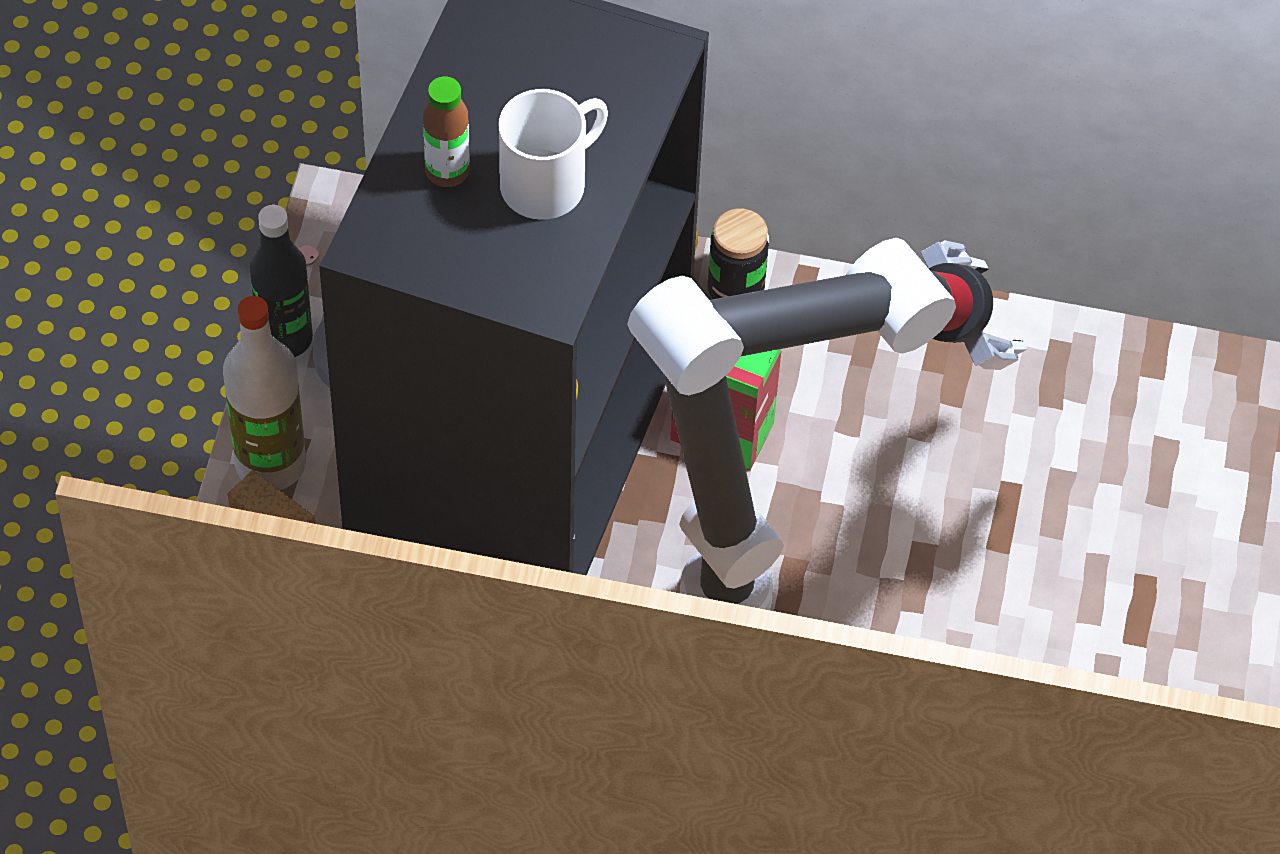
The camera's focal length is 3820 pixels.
Teleop here, how wide is the mug so I can set the jaws? Answer in a sentence. It measures about 0.08 m.
What's the overall length of the mug? Tell me briefly. 0.12 m or so.
Estimate the distance that separates the mug near x=545, y=151 and the bottle near x=282, y=281. Answer in a sentence. The distance is about 0.49 m.
What's the distance from my viewpoint to the bottle near x=282, y=281? Tell me briefly. About 4.04 m from the camera.
